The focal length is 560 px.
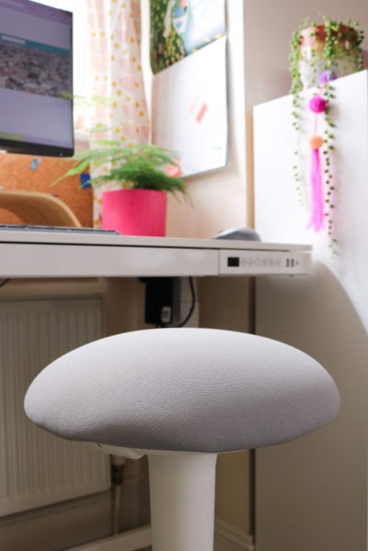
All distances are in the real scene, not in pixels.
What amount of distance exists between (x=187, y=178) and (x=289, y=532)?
1025 mm

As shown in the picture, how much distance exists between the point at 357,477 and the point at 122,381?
2.91 feet

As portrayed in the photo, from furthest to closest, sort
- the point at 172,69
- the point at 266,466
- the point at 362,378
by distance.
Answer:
1. the point at 172,69
2. the point at 266,466
3. the point at 362,378

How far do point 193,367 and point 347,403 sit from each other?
0.82 m

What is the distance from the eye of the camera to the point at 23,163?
1.63m

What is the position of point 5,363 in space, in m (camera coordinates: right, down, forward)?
(-0.47, 0.23, 1.45)

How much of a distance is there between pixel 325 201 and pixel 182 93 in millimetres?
634

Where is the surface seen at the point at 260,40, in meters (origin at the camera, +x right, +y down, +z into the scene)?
(0.21, -0.64, 1.52)

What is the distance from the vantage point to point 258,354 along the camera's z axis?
611mm

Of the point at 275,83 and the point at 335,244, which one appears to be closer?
the point at 335,244

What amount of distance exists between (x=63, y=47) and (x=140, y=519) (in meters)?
1.41

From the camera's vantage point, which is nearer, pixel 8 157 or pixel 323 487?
pixel 323 487

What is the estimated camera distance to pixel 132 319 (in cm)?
182

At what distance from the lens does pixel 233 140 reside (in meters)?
1.54

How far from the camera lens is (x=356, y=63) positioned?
136 cm

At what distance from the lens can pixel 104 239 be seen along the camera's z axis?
954mm

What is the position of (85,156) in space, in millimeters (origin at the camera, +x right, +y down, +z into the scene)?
(-265, -319, 1489)

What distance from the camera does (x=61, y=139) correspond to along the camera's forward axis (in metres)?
1.39

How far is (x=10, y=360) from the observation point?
1.46m

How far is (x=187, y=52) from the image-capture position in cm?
168

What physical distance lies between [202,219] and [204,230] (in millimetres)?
32

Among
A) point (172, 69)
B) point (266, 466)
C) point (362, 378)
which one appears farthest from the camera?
point (172, 69)
